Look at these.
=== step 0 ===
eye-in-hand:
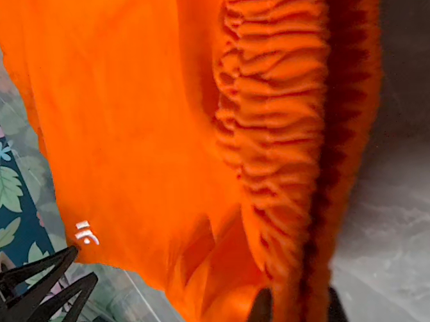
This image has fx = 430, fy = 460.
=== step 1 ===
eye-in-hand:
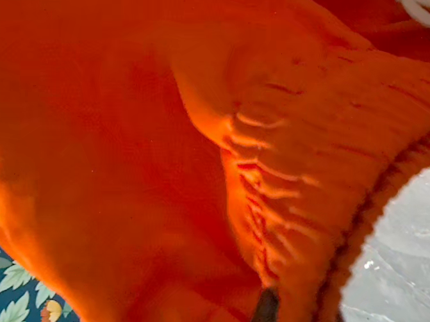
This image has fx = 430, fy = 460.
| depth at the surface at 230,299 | 15 cm |
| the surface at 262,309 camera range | 8 cm |
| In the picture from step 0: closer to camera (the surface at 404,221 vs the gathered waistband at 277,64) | the gathered waistband at 277,64 |
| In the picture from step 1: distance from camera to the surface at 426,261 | 27 cm |
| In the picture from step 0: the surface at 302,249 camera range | 9 cm |
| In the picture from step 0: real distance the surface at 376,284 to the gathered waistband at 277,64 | 10 cm |
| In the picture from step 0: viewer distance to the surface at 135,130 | 24 cm |
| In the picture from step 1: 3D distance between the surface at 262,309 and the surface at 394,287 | 26 cm |
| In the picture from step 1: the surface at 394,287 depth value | 31 cm |
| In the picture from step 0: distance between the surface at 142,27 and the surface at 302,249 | 13 cm |
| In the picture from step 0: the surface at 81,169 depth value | 39 cm |
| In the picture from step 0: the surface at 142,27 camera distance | 18 cm |
